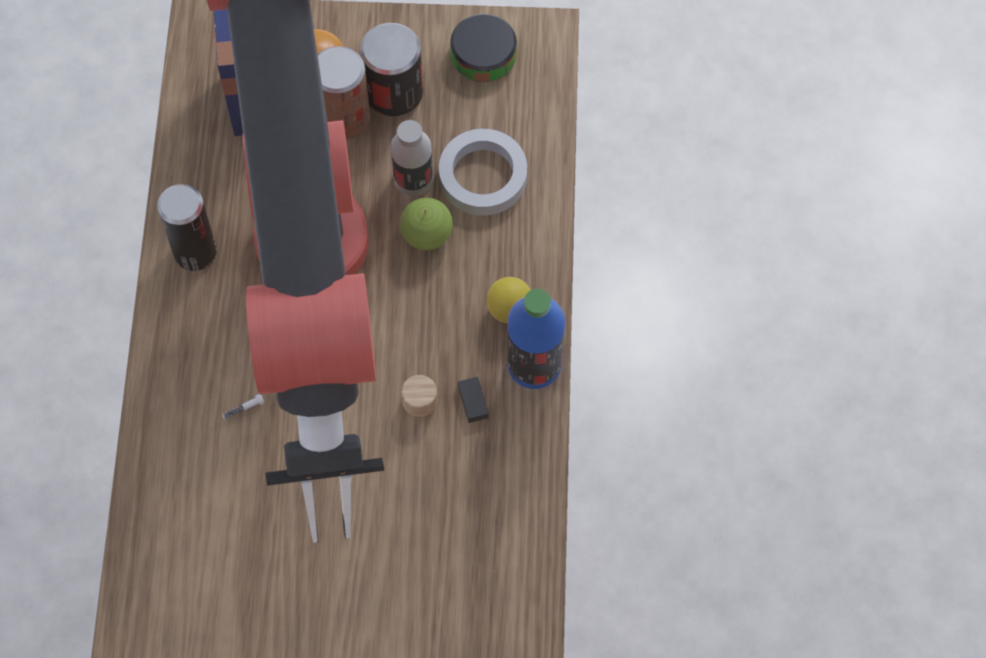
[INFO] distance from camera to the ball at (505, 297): 2.33 metres
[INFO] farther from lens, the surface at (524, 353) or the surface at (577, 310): the surface at (577, 310)
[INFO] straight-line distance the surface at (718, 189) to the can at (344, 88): 1.05 metres
